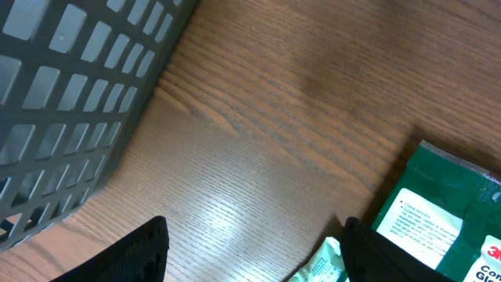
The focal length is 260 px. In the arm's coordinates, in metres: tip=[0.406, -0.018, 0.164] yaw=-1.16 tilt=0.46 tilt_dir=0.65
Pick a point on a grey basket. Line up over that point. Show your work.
Grey basket: at (86, 48)
Going straight down, the gripper lands at: (270, 172)
Gap right in the picture ≈ -0.108 m
Gap up in the picture ≈ 0.090 m
Picture right, in the arm's axes = (cos(yaw), sin(yaw)) = (cos(-1.16), sin(-1.16)) = (0.399, -0.917)
Picture up, in the arm's axes = (-sin(yaw), cos(yaw)) = (0.917, 0.399)
Move = gap right × picture right + gap up × picture up = -0.108 × (0.399, -0.917) + 0.090 × (0.917, 0.399) = (0.039, 0.135) m
New position = tip + move = (0.406, -0.018) + (0.039, 0.135) = (0.445, 0.117) m
Length of the move = √(0.039² + 0.135²) = 0.141 m
Already lined up (within 0.02 m)? 0.141 ≥ 0.02, so no
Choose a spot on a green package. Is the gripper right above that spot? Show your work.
Green package: at (439, 218)
Going straight down, the gripper lands at: (270, 172)
Gap right in the picture ≈ 0.141 m
Gap up in the picture ≈ -0.029 m
Picture right, in the arm's axes = (cos(yaw), sin(yaw)) = (cos(-1.16), sin(-1.16)) = (0.399, -0.917)
Picture up, in the arm's axes = (-sin(yaw), cos(yaw)) = (0.917, 0.399)
Move = gap right × picture right + gap up × picture up = 0.141 × (0.399, -0.917) + (-0.029) × (0.917, 0.399) = (0.030, -0.141) m
New position = tip + move = (0.406, -0.018) + (0.030, -0.141) = (0.436, -0.159) m
Length of the move = √(0.030² + (-0.141)²) = 0.144 m
Lined up (within 0.02 m)? 0.144 ≥ 0.02, so no
